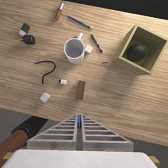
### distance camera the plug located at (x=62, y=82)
438 mm

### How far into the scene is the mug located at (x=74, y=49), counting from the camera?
444 mm

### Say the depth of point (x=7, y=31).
433 mm

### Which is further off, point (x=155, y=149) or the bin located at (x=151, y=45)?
Point (x=155, y=149)

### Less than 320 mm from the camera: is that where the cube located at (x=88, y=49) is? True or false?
False

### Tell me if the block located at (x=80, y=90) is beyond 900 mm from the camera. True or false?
False

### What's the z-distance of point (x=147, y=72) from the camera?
385 mm

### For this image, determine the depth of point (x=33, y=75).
444 mm

